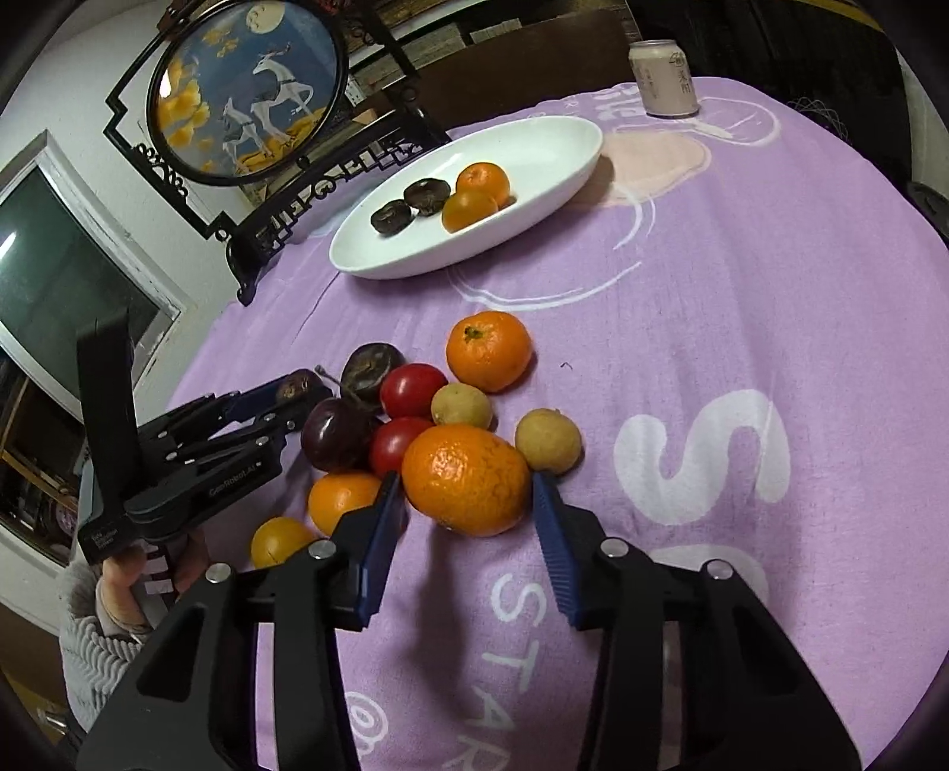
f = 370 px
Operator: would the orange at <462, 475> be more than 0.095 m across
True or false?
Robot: false
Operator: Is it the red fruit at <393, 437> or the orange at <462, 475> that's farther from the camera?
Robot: the red fruit
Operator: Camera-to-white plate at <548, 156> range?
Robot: 0.280 m.
